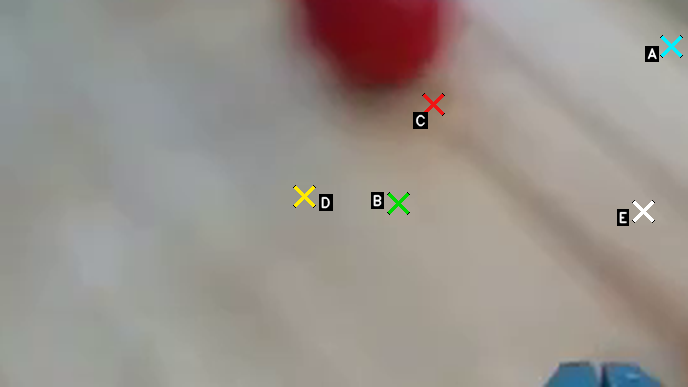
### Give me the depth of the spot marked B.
31.1 centimeters

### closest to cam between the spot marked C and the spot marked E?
the spot marked E

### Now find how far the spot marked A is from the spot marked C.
10.6 centimeters

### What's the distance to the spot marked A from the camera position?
33.8 centimeters

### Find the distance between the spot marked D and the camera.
32.0 centimeters

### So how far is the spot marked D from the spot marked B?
3.5 centimeters

